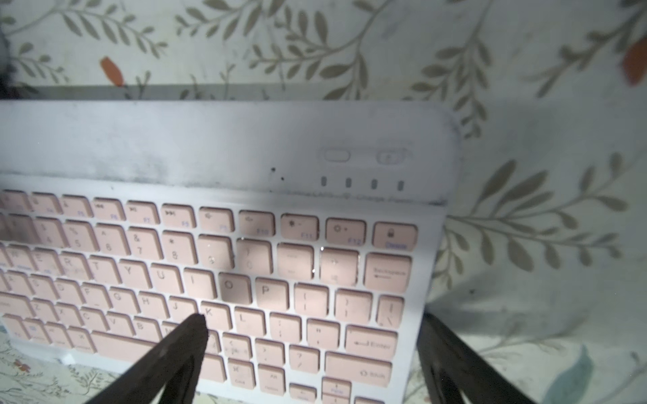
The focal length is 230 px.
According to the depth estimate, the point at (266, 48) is 69 millimeters from the camera.
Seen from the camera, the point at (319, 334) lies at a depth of 97 millimeters.
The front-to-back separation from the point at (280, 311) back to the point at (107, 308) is 22 millimeters.
